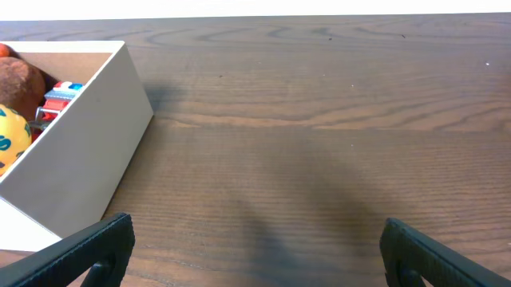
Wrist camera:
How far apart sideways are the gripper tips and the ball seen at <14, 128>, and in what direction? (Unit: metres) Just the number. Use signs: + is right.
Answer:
-0.191
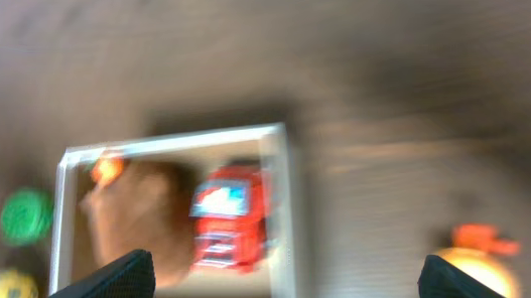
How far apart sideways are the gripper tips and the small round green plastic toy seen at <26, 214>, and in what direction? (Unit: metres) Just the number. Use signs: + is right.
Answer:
-0.298
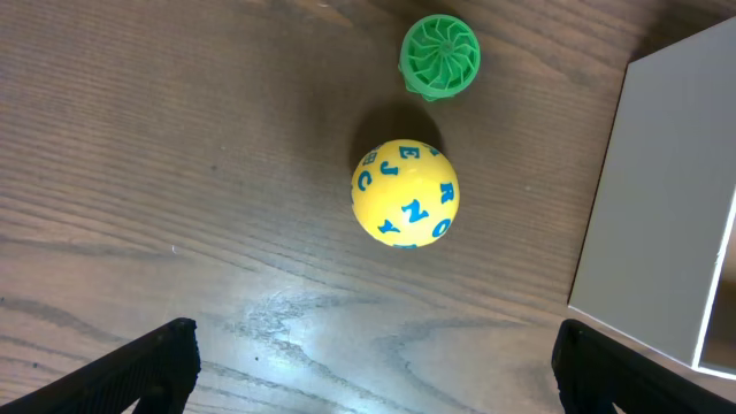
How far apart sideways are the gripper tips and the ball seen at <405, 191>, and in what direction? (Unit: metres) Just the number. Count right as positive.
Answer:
+0.019
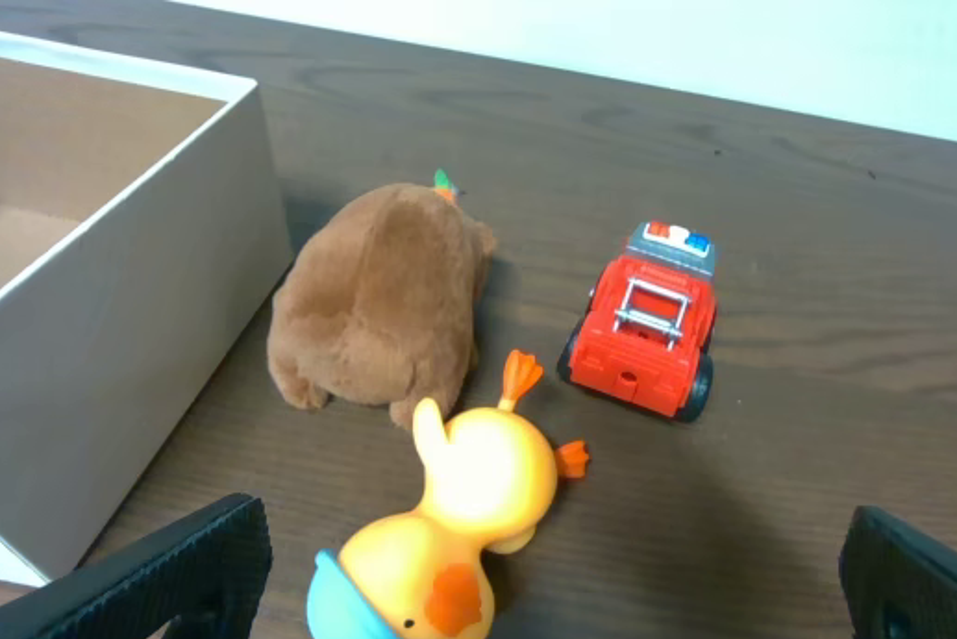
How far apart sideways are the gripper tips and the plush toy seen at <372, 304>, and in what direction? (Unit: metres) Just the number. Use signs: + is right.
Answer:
-0.067
